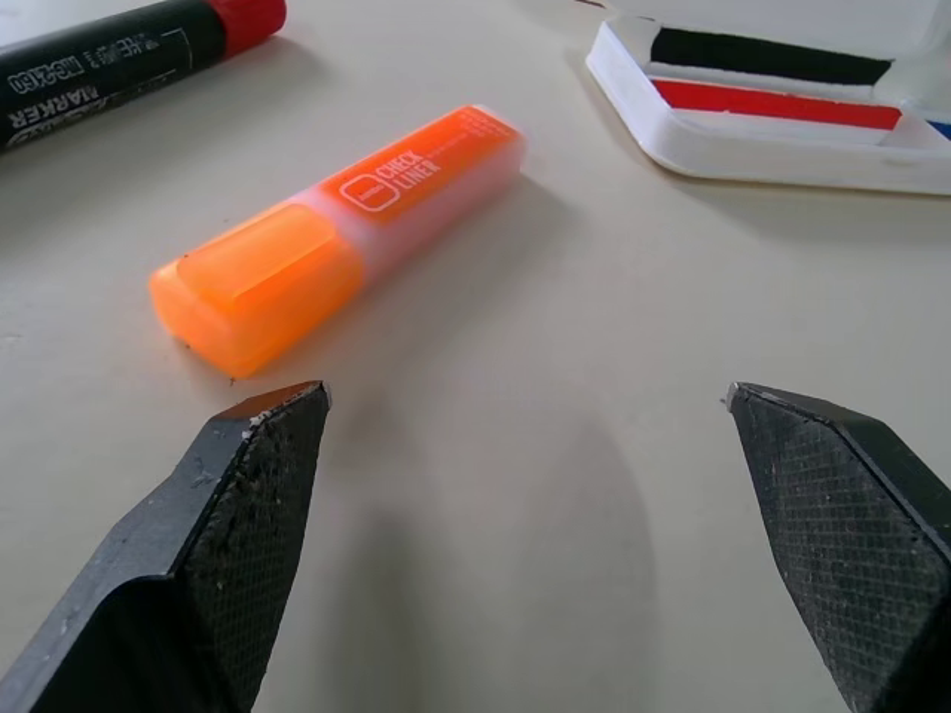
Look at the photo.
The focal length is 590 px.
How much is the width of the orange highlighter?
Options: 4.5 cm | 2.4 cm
2.4 cm
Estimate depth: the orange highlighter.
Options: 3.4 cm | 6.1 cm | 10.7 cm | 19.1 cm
10.7 cm
